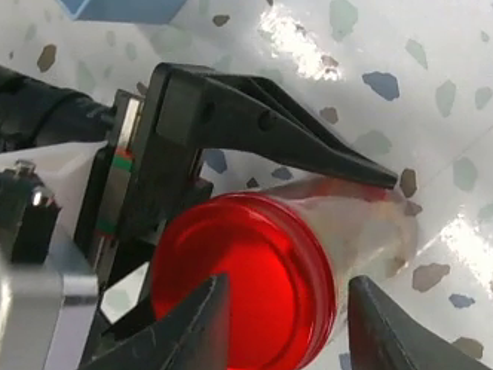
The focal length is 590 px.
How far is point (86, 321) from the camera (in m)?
0.148
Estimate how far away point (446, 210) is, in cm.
27.3
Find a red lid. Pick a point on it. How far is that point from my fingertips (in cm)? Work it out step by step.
Where the fingertips would meet: pixel (286, 287), depth ~ 14.9 cm
Red lid: pixel (245, 237), depth ~ 18.0 cm
Ahead = object depth - fingertip depth = 18.0 - 14.9 = 3.1 cm
Right of the fingertips ~ -1.3 cm
Down from the fingertips ~ -1.2 cm
Total distance = sqrt(ahead**2 + right**2 + down**2) = sqrt(3.1**2 + (-1.3)**2 + (-1.2)**2) = 3.6 cm
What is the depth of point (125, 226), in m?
0.197
